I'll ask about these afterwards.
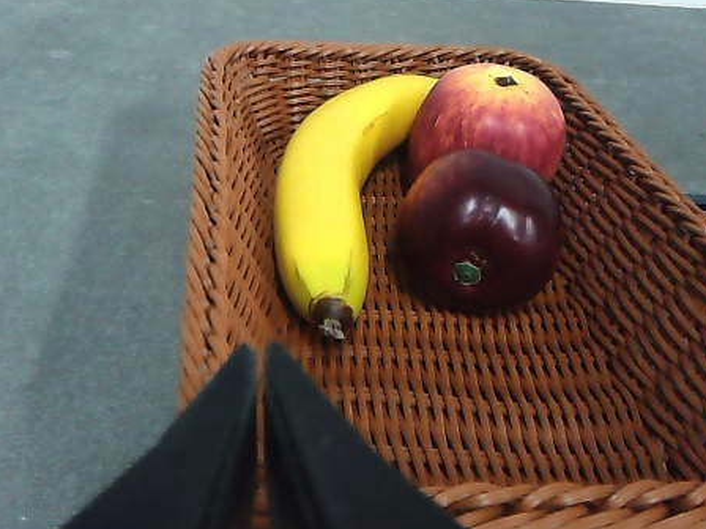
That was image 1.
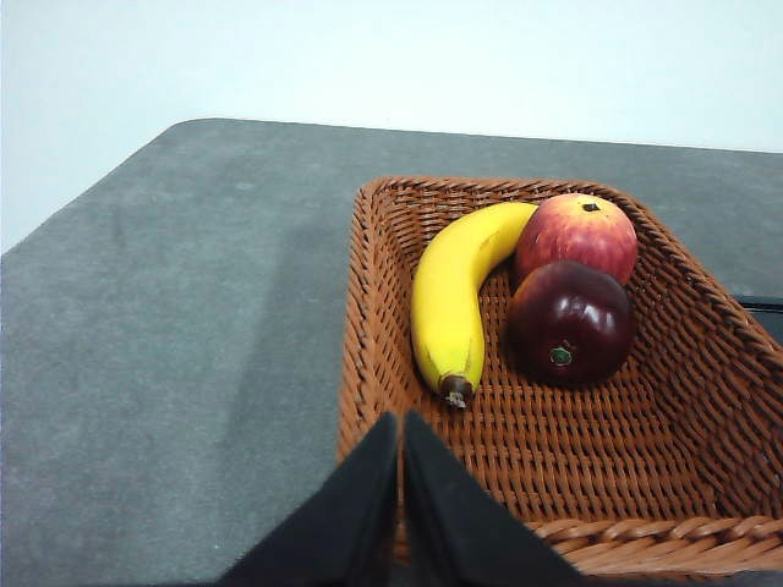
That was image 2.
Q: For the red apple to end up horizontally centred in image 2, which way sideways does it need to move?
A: left
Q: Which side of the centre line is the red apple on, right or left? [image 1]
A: right
